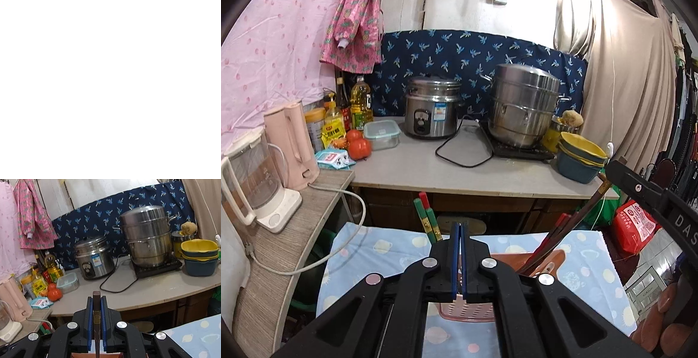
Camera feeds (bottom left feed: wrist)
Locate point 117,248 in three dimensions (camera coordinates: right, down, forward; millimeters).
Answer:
(65, -169, 1074)

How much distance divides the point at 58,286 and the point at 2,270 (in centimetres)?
46.2

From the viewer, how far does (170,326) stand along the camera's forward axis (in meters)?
0.784

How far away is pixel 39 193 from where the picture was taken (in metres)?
0.962

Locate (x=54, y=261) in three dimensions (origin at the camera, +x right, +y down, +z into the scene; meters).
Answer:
(-0.431, -0.051, 0.899)

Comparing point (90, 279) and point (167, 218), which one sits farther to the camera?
point (90, 279)

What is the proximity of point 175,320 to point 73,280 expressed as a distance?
734mm

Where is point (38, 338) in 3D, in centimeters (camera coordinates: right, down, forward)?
(-4.1, 4.1, 5.6)

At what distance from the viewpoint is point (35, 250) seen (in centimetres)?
98.3

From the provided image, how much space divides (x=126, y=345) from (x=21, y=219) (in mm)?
1106

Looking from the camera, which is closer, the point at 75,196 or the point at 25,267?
the point at 25,267

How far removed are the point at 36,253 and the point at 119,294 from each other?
2.720 ft

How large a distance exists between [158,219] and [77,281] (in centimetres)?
63.6

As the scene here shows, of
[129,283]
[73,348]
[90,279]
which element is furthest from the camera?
[90,279]

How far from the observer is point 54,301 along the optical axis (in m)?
0.705

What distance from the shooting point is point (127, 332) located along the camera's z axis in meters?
0.069

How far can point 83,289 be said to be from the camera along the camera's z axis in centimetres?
77.4

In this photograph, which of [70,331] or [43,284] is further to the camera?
[43,284]

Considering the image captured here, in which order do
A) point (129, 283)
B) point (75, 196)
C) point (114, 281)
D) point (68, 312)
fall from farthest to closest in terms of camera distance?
1. point (75, 196)
2. point (114, 281)
3. point (129, 283)
4. point (68, 312)

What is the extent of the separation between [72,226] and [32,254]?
44.1 cm

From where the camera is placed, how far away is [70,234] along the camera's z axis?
1.029 meters

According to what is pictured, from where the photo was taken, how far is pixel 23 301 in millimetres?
535

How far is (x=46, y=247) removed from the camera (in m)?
0.994
